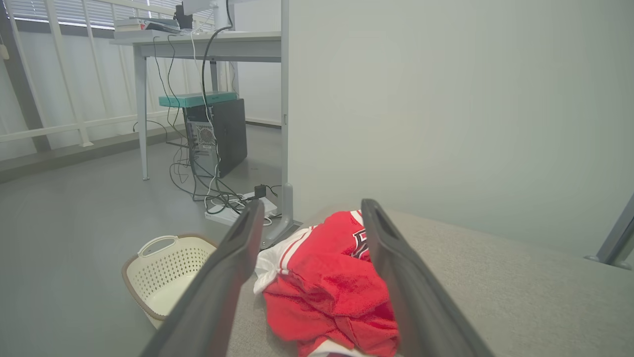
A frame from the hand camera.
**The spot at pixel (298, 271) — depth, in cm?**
25.1 cm

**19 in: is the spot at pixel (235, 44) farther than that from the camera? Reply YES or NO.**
YES

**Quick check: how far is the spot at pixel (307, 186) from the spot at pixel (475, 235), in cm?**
59.7 cm

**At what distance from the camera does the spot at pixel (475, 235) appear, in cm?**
46.6 cm

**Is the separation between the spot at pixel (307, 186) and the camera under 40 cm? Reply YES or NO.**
NO

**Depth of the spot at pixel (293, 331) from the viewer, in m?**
0.230 m

